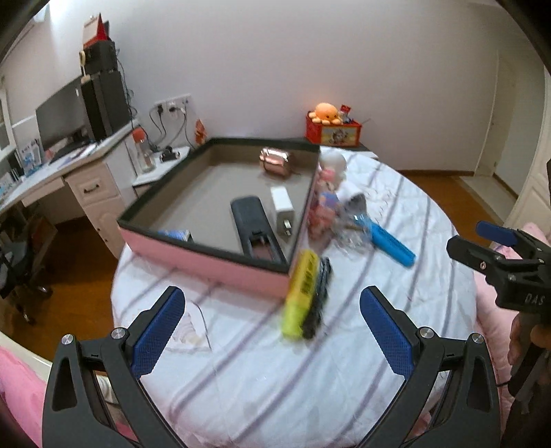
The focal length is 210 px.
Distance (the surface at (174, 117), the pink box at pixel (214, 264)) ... 129.0 centimetres
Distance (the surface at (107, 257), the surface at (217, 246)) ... 143.9 centimetres
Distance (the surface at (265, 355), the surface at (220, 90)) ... 135.4 centimetres
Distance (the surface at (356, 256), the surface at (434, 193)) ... 203.2 centimetres
